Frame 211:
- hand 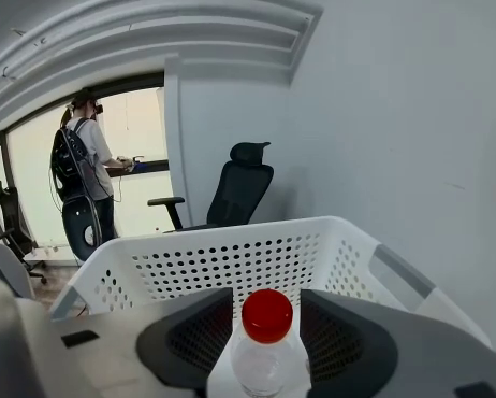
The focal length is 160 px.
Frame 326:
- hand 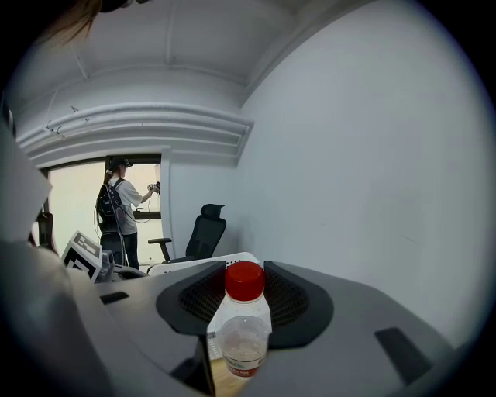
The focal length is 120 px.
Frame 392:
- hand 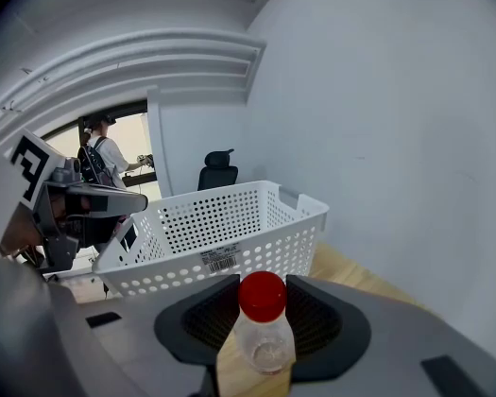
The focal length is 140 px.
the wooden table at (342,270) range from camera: 0.340 meters
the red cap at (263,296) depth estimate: 0.088 meters
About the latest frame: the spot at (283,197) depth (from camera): 0.357 meters
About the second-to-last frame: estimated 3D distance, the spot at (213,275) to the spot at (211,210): 1.182 meters
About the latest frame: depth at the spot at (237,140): 1.530 meters
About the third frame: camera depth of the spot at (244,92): 1.394 meters
